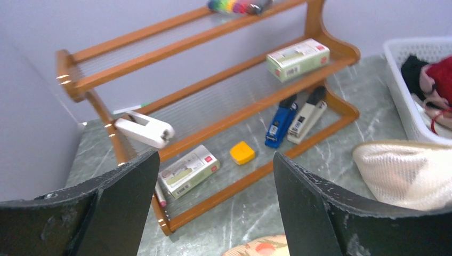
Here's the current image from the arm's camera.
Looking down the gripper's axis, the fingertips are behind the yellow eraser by 19.4 cm.
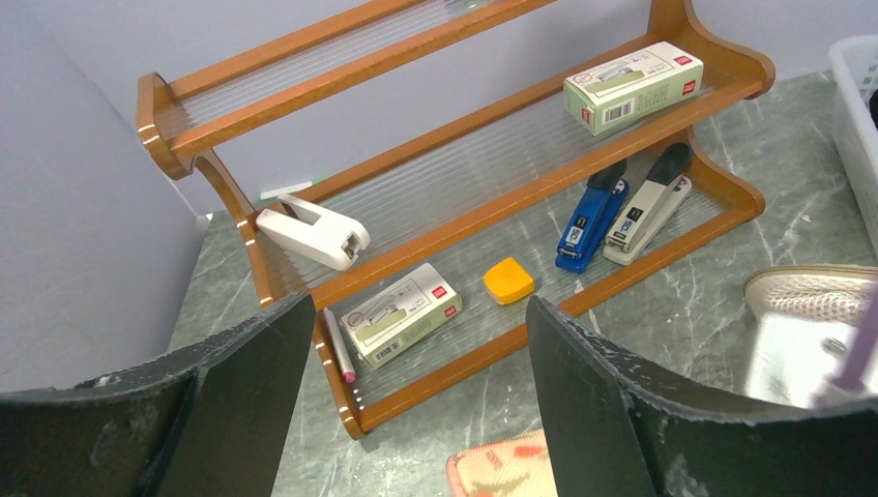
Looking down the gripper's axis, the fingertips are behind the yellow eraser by 18.9 cm.
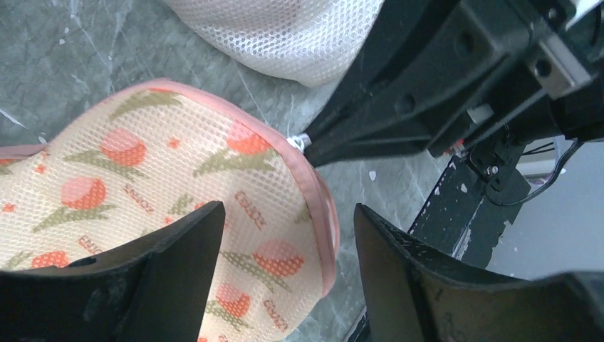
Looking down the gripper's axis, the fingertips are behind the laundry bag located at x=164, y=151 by 2.8 cm.
